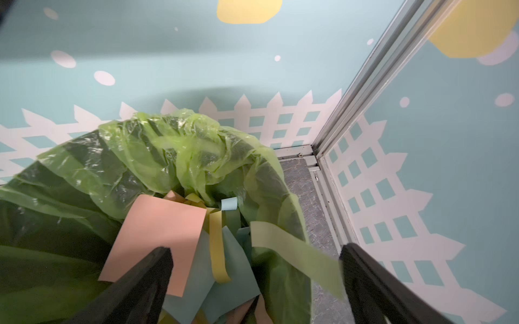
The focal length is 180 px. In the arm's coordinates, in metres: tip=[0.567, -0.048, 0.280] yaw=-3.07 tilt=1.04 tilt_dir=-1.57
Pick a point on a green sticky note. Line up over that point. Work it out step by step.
Green sticky note: pixel (228, 295)
Spot straight below the gripper: (243, 271)
Gap right in the picture ≈ -0.015 m
Gap up in the picture ≈ -0.020 m
Picture right, in the arm's axes = (cos(yaw), sin(yaw)) = (cos(-3.07), sin(-3.07)) = (-0.997, -0.072)
Picture up, in the arm's axes = (-sin(yaw), cos(yaw)) = (0.072, -0.997)
Move = gap right × picture right + gap up × picture up = -0.015 × (-0.997, -0.072) + (-0.020) × (0.072, -0.997) = (0.014, 0.021) m
Goal = tip + move = (0.567, -0.048) + (0.014, 0.021) = (0.581, -0.027) m
Distance to move = √(0.014² + 0.021²) = 0.025 m
Lined up before moving (within 0.02 m)? 0.025 ≥ 0.02, so no
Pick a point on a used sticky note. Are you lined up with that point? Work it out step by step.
Used sticky note: pixel (182, 307)
Spot straight below the gripper: (243, 271)
Gap right in the picture ≈ -0.058 m
Gap up in the picture ≈ -0.028 m
Picture right, in the arm's axes = (cos(yaw), sin(yaw)) = (cos(-3.07), sin(-3.07)) = (-0.997, -0.072)
Picture up, in the arm's axes = (-sin(yaw), cos(yaw)) = (0.072, -0.997)
Move = gap right × picture right + gap up × picture up = -0.058 × (-0.997, -0.072) + (-0.028) × (0.072, -0.997) = (0.056, 0.032) m
Goal = tip + move = (0.567, -0.048) + (0.056, 0.032) = (0.623, -0.016) m
Distance to move = √(0.056² + 0.032²) = 0.064 m
Lined up (within 0.02 m)? 0.064 ≥ 0.02, so no
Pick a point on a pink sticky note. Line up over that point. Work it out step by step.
Pink sticky note: pixel (161, 222)
Spot straight below the gripper: (243, 271)
Gap right in the picture ≈ -0.088 m
Gap up in the picture ≈ 0.039 m
Picture right, in the arm's axes = (cos(yaw), sin(yaw)) = (cos(-3.07), sin(-3.07)) = (-0.997, -0.072)
Picture up, in the arm's axes = (-sin(yaw), cos(yaw)) = (0.072, -0.997)
Move = gap right × picture right + gap up × picture up = -0.088 × (-0.997, -0.072) + 0.039 × (0.072, -0.997) = (0.091, -0.033) m
Goal = tip + move = (0.567, -0.048) + (0.091, -0.033) = (0.658, -0.081) m
Distance to move = √(0.091² + (-0.033)²) = 0.097 m
Lined up before moving (within 0.02 m)? 0.097 ≥ 0.02, so no
